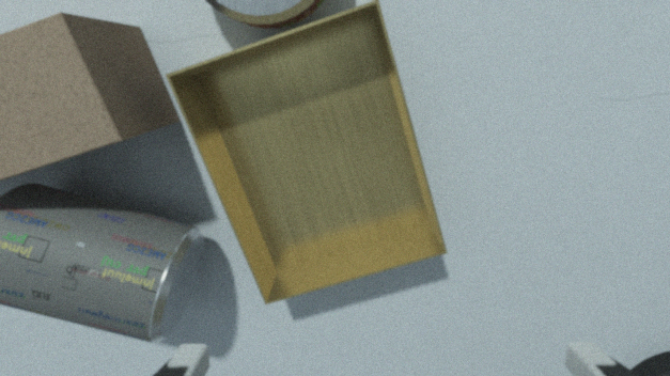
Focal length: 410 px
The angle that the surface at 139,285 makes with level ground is 24 degrees.
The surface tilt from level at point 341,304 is 0 degrees.
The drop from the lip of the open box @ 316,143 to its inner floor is 4 cm.
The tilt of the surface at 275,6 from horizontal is 1 degree.
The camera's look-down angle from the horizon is 73 degrees.
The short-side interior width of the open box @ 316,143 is 12 cm.
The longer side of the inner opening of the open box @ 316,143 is 14 cm.
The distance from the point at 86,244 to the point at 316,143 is 15 cm.
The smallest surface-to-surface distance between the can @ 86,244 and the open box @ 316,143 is 3 cm.
